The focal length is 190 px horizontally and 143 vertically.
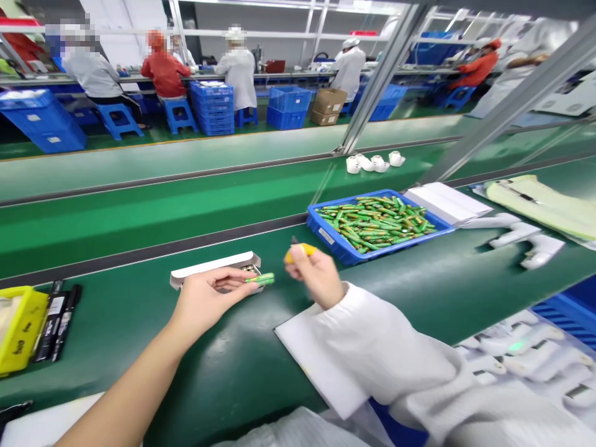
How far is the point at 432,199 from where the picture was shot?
1.713 feet

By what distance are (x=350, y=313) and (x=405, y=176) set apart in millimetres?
815

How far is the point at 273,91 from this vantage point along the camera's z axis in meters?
2.649

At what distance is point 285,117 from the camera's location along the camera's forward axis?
292.3cm

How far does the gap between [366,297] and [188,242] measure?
343mm

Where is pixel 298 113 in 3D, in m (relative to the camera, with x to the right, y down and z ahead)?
(-0.007, -2.105, 2.901)

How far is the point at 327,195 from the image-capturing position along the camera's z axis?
78.4 centimetres

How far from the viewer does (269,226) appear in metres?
0.469

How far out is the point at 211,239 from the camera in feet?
1.324

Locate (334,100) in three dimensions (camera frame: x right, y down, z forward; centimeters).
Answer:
(52.9, -252.9, 325.8)

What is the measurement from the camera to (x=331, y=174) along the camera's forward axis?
911mm

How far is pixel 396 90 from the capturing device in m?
3.601

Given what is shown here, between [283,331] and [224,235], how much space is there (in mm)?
261

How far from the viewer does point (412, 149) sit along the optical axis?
969 millimetres

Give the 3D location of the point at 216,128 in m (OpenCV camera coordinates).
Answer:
(-1.154, -1.809, 2.580)

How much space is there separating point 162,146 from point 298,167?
0.573 meters

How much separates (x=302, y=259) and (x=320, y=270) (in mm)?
30
